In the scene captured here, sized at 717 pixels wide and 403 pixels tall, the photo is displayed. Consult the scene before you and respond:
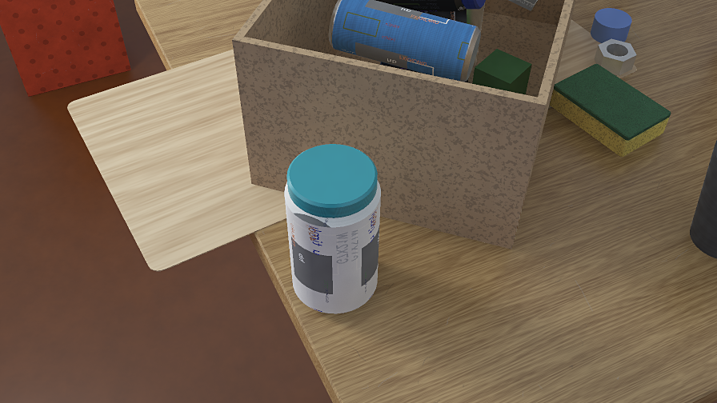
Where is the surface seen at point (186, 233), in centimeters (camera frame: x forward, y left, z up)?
(71.3, 16.1, -2.9)

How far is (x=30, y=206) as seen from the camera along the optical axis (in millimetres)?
1941

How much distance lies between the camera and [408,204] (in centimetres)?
70.5

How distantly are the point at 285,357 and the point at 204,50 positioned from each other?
0.894 m

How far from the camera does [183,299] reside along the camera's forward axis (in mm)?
1746

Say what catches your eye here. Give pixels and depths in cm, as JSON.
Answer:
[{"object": "sponge", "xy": [610, 109], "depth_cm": 79.4}, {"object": "jar", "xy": [333, 227], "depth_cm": 56.6}, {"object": "nut", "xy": [615, 56], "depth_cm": 87.3}, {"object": "can", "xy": [405, 37], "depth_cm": 68.8}]

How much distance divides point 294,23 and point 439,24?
147 millimetres

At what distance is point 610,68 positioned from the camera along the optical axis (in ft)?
2.886

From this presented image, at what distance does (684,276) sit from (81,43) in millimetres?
1934

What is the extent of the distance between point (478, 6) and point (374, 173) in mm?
265

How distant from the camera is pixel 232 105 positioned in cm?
84.1

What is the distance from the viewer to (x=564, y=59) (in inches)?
35.54

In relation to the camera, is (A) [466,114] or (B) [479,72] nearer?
(A) [466,114]

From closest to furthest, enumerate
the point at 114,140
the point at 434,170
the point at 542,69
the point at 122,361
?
the point at 434,170 → the point at 114,140 → the point at 542,69 → the point at 122,361

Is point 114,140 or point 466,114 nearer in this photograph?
point 466,114

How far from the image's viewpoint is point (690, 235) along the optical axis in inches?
28.21

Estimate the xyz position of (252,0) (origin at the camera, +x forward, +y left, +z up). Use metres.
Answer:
(0.988, 0.137, 0.260)

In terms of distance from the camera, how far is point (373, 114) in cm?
64.2
